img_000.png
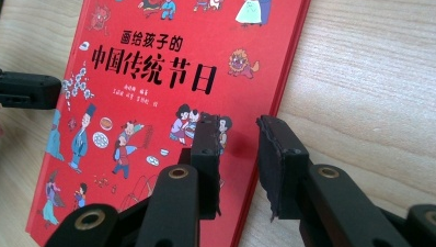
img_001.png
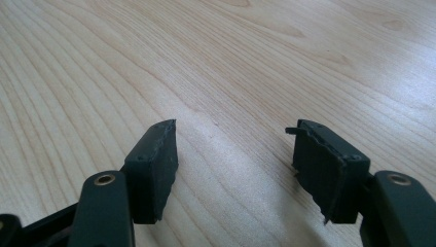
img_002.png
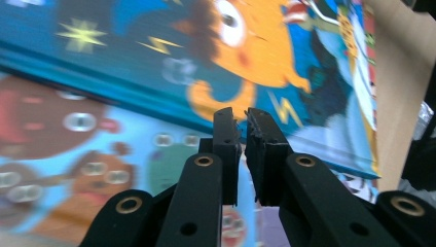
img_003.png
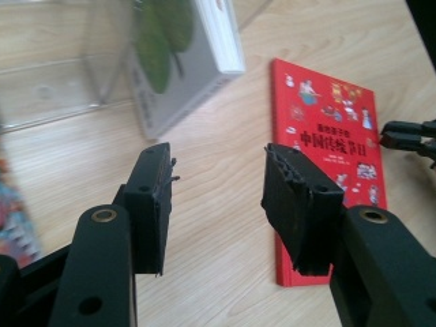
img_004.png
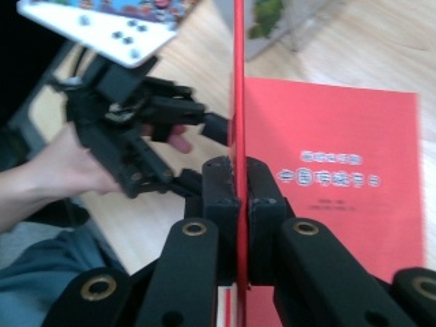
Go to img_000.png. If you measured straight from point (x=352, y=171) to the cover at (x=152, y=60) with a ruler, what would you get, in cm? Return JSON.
{"value_cm": 13.0}
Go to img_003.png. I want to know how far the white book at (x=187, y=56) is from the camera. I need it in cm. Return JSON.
{"value_cm": 16.4}
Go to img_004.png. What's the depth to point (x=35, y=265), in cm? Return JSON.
{"value_cm": 42.3}
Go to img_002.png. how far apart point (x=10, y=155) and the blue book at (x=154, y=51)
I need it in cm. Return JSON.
{"value_cm": 7.6}
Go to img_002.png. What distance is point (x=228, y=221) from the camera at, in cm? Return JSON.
{"value_cm": 11.1}
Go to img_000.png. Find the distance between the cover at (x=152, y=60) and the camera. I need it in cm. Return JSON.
{"value_cm": 15.5}
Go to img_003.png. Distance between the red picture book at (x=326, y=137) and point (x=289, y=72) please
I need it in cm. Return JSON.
{"value_cm": 8.7}
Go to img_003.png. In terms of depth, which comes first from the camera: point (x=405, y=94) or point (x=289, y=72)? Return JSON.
{"value": "point (x=289, y=72)"}
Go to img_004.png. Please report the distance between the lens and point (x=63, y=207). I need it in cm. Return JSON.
{"value_cm": 60.0}
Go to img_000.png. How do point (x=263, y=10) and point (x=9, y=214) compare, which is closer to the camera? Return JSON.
{"value": "point (x=263, y=10)"}
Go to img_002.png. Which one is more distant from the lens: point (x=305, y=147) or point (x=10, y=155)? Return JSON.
{"value": "point (x=305, y=147)"}
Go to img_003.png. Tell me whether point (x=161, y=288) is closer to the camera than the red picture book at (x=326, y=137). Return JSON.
{"value": true}
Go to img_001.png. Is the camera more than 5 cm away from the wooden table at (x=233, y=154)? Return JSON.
{"value": true}
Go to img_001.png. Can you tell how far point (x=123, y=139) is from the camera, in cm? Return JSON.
{"value_cm": 11.5}
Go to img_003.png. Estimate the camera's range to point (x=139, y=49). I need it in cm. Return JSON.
{"value_cm": 21.9}
